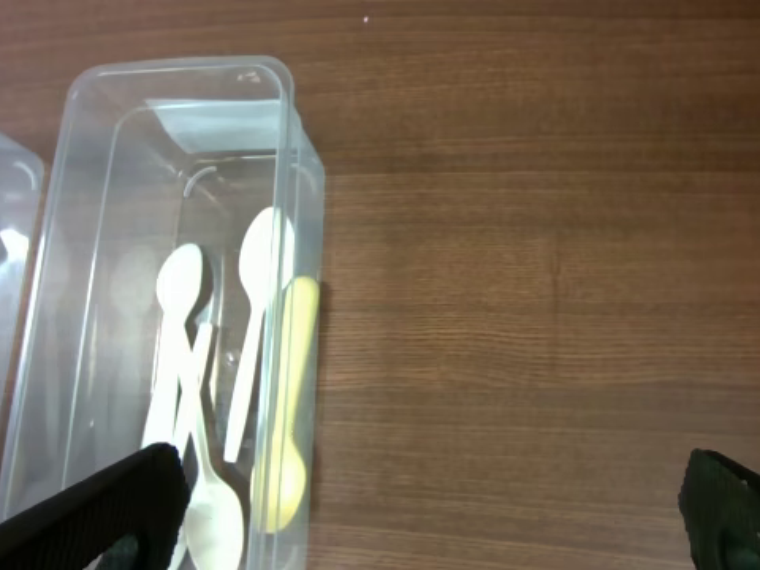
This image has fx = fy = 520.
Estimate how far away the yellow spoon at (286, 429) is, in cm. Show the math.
Actual span ≈ 15.7 cm
Endpoints: (272, 533), (309, 277)
Span in pixels = √((309 - 272)² + (533 - 277)²) = 259 px
Distance = focal length · actual span / span in pixels = 520 · 15.7 / 259 = 31.5 cm
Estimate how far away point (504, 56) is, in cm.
38.1
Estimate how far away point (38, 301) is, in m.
0.271
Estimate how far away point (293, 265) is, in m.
0.325
